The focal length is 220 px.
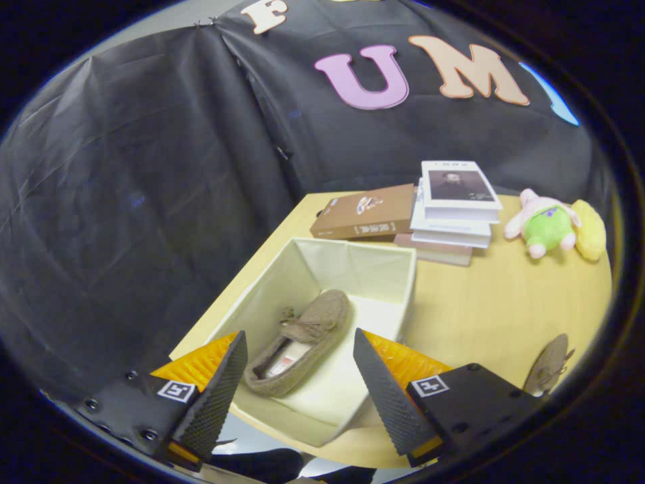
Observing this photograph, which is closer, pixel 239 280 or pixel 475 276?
pixel 475 276

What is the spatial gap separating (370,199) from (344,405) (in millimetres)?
540

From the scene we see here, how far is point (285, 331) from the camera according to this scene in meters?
0.301

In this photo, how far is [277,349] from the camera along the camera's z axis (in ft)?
0.992

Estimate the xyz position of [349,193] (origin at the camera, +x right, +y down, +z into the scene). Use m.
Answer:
(0.107, -0.213, 0.833)

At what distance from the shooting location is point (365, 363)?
0.116 m

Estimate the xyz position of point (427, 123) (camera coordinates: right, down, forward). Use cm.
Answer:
(38.0, -47.9, 60.5)

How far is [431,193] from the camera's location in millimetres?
435

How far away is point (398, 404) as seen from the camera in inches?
2.49

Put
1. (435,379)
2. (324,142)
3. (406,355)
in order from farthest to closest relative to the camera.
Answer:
(324,142) → (406,355) → (435,379)

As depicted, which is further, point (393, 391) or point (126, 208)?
point (126, 208)

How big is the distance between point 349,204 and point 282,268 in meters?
0.367

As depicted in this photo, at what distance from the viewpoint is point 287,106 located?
0.787 m

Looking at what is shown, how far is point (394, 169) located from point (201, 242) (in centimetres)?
79.4

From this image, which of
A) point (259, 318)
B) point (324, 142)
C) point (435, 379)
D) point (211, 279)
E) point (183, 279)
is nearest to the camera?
point (435, 379)

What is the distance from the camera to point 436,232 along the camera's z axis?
393 mm

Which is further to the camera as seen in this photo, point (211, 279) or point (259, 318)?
point (211, 279)

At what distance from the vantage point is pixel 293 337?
0.297 meters

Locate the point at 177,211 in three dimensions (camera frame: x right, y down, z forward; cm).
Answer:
(-47.5, -12.2, 60.9)

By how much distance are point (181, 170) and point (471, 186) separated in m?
0.852

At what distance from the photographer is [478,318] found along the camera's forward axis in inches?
11.25

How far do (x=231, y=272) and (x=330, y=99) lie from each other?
0.891 metres

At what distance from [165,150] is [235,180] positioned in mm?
314
